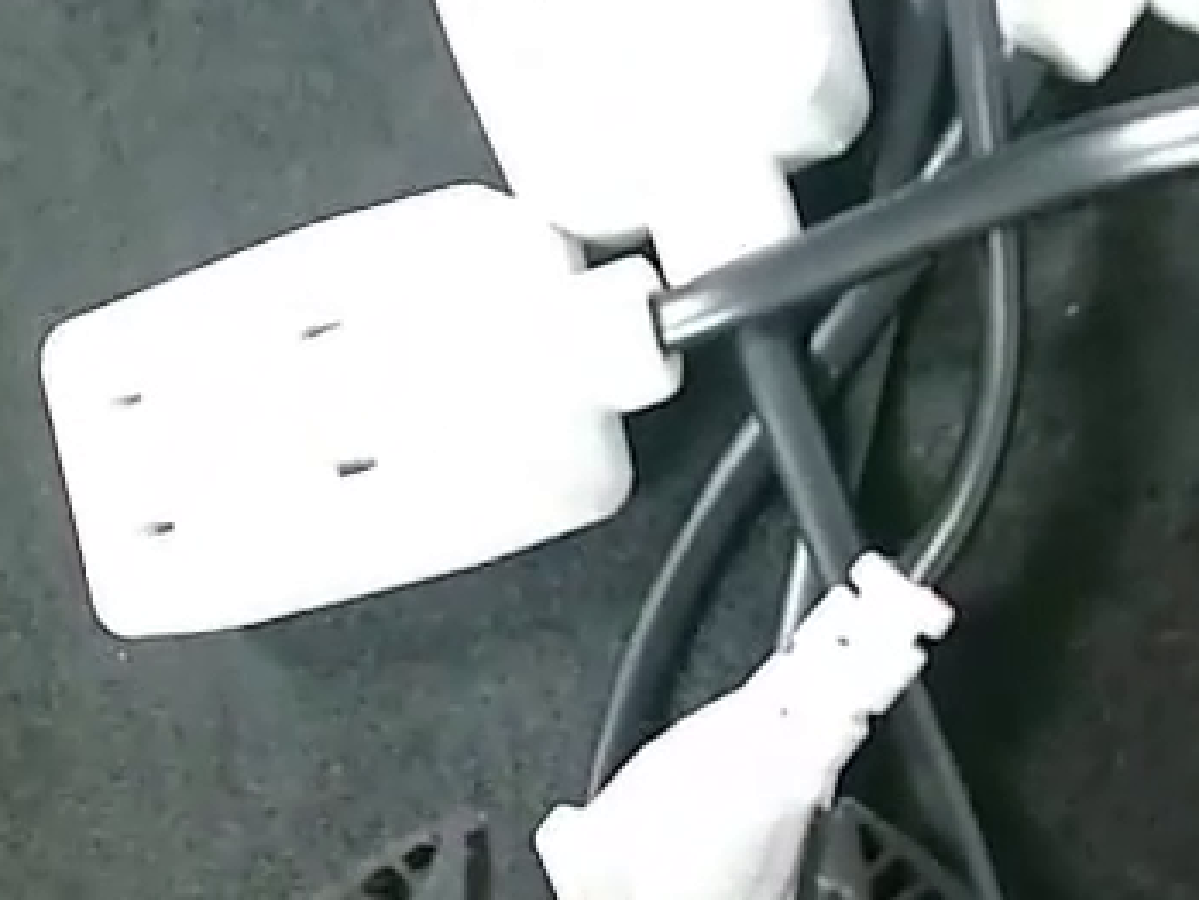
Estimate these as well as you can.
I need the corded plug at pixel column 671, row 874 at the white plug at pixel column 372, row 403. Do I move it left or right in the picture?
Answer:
left
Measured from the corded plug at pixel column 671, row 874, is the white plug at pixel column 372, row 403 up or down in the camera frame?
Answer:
up
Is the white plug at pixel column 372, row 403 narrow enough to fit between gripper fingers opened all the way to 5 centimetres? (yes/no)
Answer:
yes
